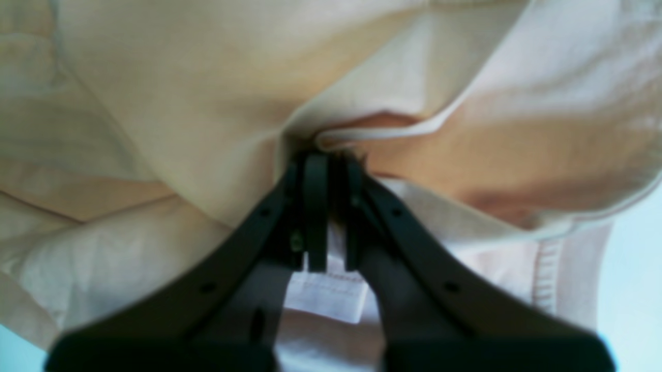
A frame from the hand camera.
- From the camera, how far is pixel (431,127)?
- 12 centimetres
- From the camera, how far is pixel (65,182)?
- 15 centimetres
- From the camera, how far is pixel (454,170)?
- 13 centimetres
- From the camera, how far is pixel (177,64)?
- 13 centimetres
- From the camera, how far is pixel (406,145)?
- 13 centimetres
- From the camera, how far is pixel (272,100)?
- 13 centimetres
